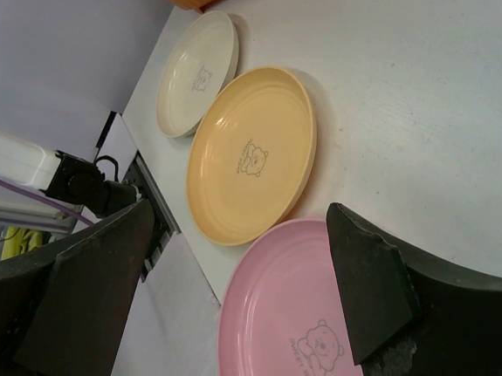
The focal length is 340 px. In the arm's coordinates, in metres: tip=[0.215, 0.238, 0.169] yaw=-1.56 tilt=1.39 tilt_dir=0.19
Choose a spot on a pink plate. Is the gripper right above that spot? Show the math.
Pink plate: at (283, 327)
Where the gripper would land: (397, 256)
Error right in the image ≈ -0.109 m
Error up in the image ≈ -0.047 m
Image right, in the arm's axes = (cos(yaw), sin(yaw)) = (cos(-1.56), sin(-1.56)) = (0.011, -1.000)
Image up, in the arm's axes = (-sin(yaw), cos(yaw)) = (1.000, 0.011)
Move = error right × image right + error up × image up = -0.109 × (0.011, -1.000) + (-0.047) × (1.000, 0.011) = (-0.048, 0.108) m
Goal = tip + move = (0.215, 0.238) + (-0.048, 0.108) = (0.167, 0.346) m
Length of the move = √((-0.048)² + 0.108²) = 0.118 m
Lined up (within 0.02 m)? 0.118 ≥ 0.02, so no
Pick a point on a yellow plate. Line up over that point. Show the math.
Yellow plate: at (256, 138)
Where the gripper would land: (397, 256)
Error right in the image ≈ -0.135 m
Error up in the image ≈ 0.150 m
Image right, in the arm's axes = (cos(yaw), sin(yaw)) = (cos(-1.56), sin(-1.56)) = (0.011, -1.000)
Image up, in the arm's axes = (-sin(yaw), cos(yaw)) = (1.000, 0.011)
Move = error right × image right + error up × image up = -0.135 × (0.011, -1.000) + 0.150 × (1.000, 0.011) = (0.149, 0.137) m
Goal = tip + move = (0.215, 0.238) + (0.149, 0.137) = (0.364, 0.375) m
Length of the move = √(0.149² + 0.137²) = 0.202 m
Already lined up (within 0.02 m)? 0.202 ≥ 0.02, so no
